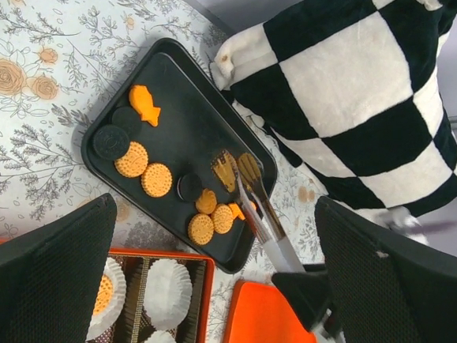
### Looking at this photo directly, which side of the picture is the small orange cookie at (132, 163) on, right or left?
Left.

### If the image were flipped so that up becomes down, which side of the small orange cookie at (132, 163) would the round orange cookie at (201, 228) be on, left or right?
Right.

### Moving your eyes upward from the bottom of the picture, which do you hit first: the small orange cookie at (132, 163) or the orange fish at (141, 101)?
The small orange cookie.

### If we cropped this photo down to only its right half, would the orange fish still be in it?
No.

### To slip past the orange fish without contact, should the gripper travel along the left or right part of the frame?
Right.

